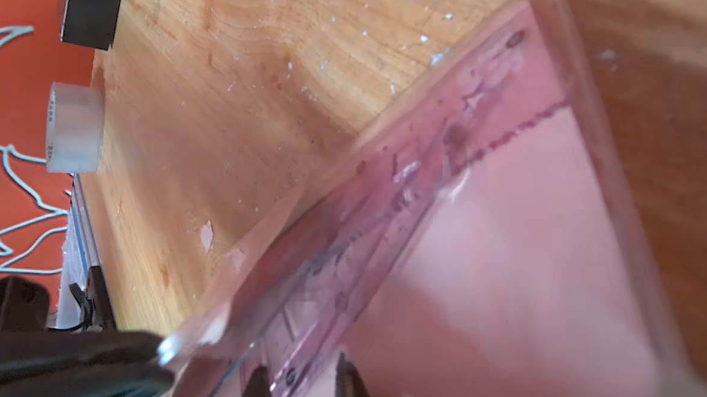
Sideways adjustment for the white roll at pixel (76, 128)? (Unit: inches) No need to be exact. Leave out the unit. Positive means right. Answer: -10
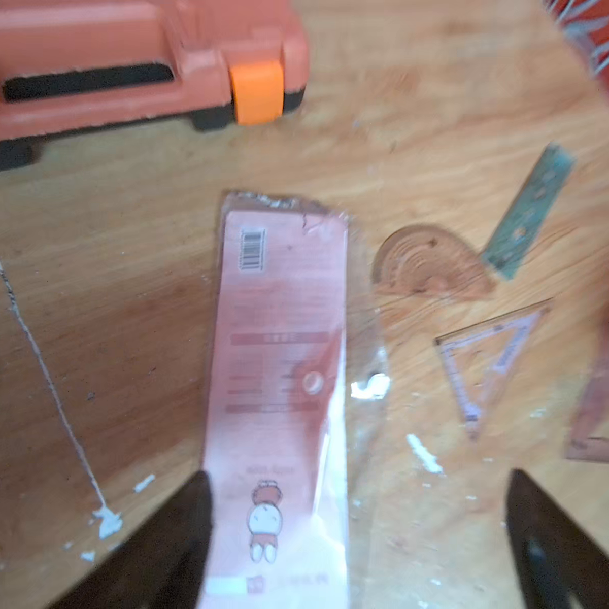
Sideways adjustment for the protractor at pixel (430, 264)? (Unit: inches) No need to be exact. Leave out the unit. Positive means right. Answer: +2
